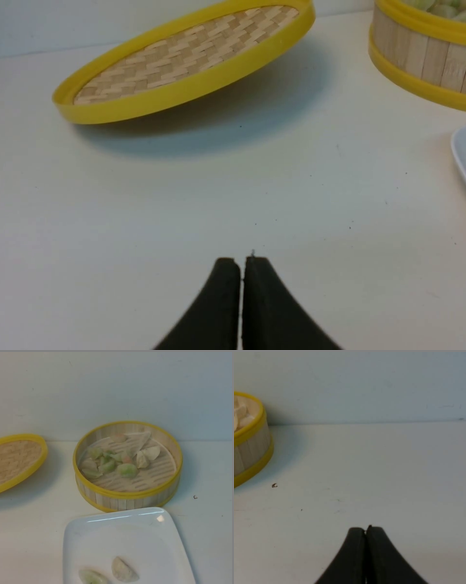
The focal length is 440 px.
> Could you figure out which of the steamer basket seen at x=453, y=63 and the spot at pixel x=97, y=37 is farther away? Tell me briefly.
The spot at pixel x=97, y=37 is further.
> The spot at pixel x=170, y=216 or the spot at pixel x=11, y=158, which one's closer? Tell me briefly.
That's the spot at pixel x=170, y=216.
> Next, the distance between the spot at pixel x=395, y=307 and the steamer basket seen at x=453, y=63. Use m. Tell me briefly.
About 0.220m.
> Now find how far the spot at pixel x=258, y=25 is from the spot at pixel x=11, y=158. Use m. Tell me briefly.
It's about 0.273m.
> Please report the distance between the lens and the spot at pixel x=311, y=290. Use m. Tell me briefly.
Roughly 0.265m.
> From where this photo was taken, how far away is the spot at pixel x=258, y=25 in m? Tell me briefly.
The camera is 0.457m from the spot at pixel x=258, y=25.
